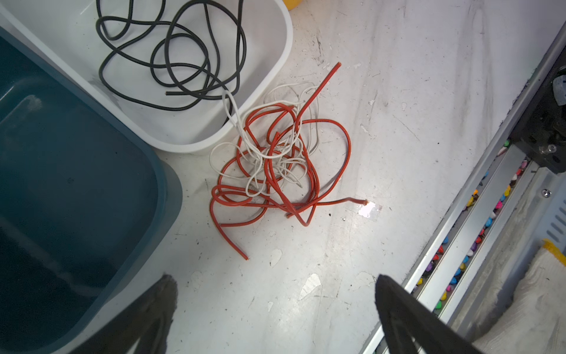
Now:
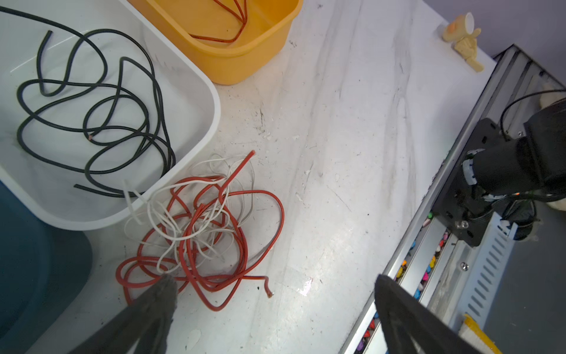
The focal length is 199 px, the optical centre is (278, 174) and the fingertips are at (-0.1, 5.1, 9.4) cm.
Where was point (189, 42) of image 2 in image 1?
out of view
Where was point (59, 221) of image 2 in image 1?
[160, 144]
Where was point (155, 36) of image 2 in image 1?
out of view
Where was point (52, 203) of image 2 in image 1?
[150, 130]
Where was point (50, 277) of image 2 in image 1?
[166, 192]
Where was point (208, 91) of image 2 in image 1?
[280, 14]
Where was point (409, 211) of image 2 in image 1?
[484, 138]
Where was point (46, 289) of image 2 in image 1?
[165, 201]
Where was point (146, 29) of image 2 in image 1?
out of view
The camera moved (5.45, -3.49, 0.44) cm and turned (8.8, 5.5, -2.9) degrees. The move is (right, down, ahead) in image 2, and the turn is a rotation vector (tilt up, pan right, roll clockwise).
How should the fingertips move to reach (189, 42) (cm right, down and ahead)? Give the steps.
Match in image 1: out of view, so can't triangulate
Depth by eye: about 19.8 cm
Right of the camera: about -8.8 cm
Down from the camera: about -12.3 cm
Offset = (right, down, depth) - fingertips = (-8.8, -12.3, 19.8) - (-0.1, 5.1, 9.4) = (-8.7, -17.4, 10.4) cm
Between the fingers? no
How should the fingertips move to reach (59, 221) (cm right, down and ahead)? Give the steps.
Match in image 1: (160, 144)
Lens distortion: small
Corrected for the turn = (160, 144) rotated by (-8.8, -5.5, 2.9) degrees = (135, 167)
Shift in x = 135 - 59 = 76 px
Pixels from centre = 135 - 278 = -143 px
Depth = (focal length * move right - pixels from centre * move ahead) / shift = (199 * 5.45 - (-143) * 0.44) / 76 = (1084.55 - (-62.92)) / 76 = 1147.47 / 76 = 15.1 cm
Right of the camera = (x - centre x) * depth / focal length = (59 - 278) * 15.1 / 199 = -16.6 cm
Down from the camera = (y - centre y) * depth / focal length = (221 - 174) * 15.1 / 199 = 3.6 cm
Offset = (right, down, depth) - fingertips = (-16.6, 3.6, 15.1) - (-0.1, 5.1, 9.4) = (-16.5, -1.5, 5.7) cm
Between the fingers? no
